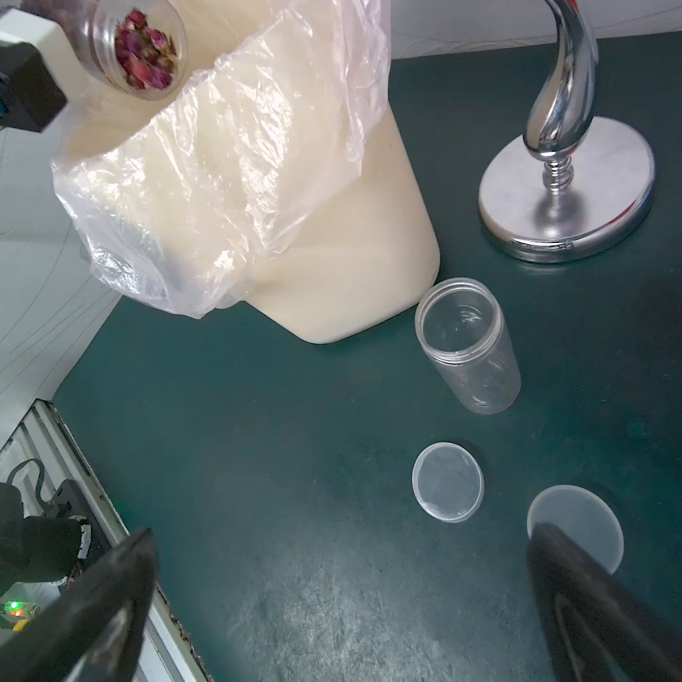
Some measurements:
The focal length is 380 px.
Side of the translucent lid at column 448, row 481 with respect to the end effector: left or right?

right

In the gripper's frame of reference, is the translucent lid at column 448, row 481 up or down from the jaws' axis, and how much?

150 mm down

